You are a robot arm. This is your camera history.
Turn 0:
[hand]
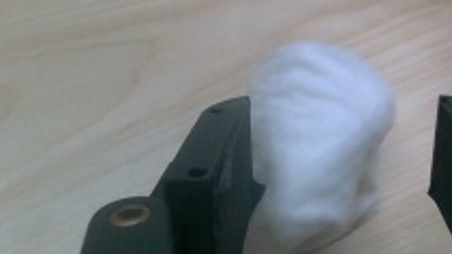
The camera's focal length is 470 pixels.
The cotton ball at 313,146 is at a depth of 9.2 centimetres.
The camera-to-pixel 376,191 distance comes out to 13.4 centimetres.
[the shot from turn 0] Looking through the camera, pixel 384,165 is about 13.7 centimetres away.
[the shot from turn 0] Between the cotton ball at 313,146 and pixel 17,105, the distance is 9.5 centimetres.
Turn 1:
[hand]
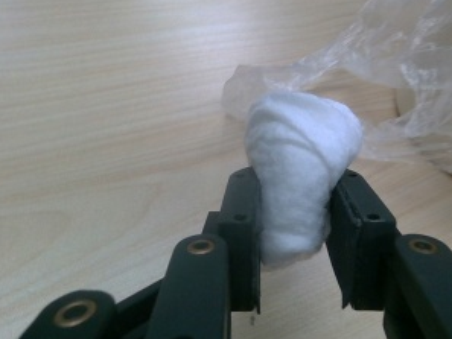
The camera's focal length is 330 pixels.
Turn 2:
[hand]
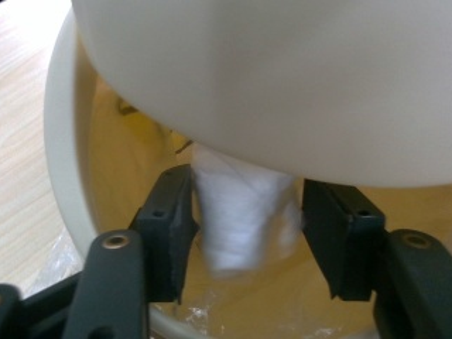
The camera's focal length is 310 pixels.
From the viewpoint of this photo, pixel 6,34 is 31.0 centimetres away.
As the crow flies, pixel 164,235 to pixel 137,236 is 0.6 centimetres.
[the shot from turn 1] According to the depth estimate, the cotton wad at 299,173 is 9.0 centimetres from the camera.
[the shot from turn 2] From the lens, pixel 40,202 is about 23.2 centimetres away.
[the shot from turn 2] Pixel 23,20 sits 32.0 centimetres from the camera.
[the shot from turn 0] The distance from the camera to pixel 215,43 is 15.6 centimetres.
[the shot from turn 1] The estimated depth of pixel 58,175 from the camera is 17.5 centimetres.
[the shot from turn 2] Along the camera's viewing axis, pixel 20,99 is 27.4 centimetres out.
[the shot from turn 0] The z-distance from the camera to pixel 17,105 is 14.7 centimetres.
